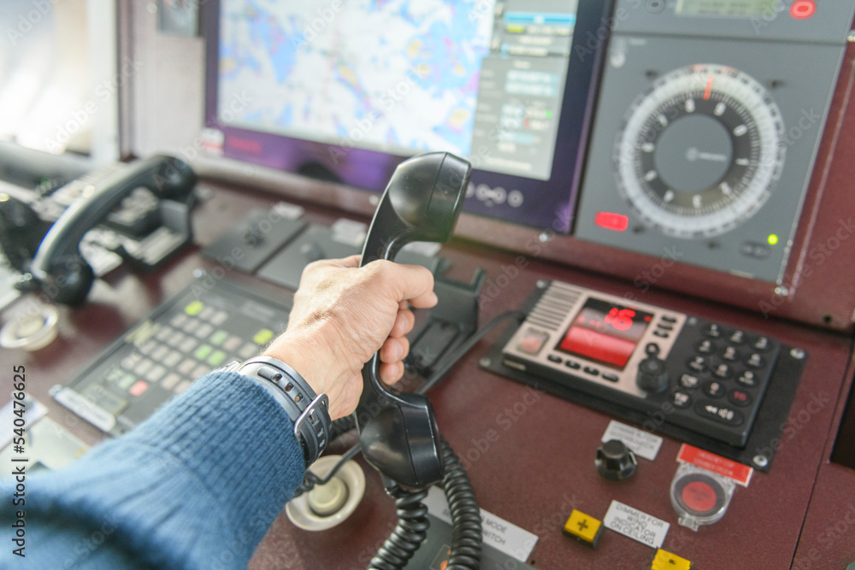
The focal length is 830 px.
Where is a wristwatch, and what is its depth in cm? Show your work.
Location: (291, 400)
Edges: (253, 358), (328, 441)
Size in pixels = √((328 - 253)² + (441 - 358)²) = 112 px
Actual size ≈ 6.9 cm
Depth = focal length · actual size / size in pixels = 830 · 6.9 / 112 = 51.1 cm
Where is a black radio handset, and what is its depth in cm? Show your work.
Location: (388, 232)
Edges: (393, 478), (421, 155)
Size in pixels = √((421 - 393)² + (478 - 155)²) = 324 px
Actual size ≈ 21.8 cm
Depth = focal length · actual size / size in pixels = 830 · 21.8 / 324 = 55.8 cm
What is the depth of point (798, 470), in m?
0.55
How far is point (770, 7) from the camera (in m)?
0.63
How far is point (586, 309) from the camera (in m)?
0.68
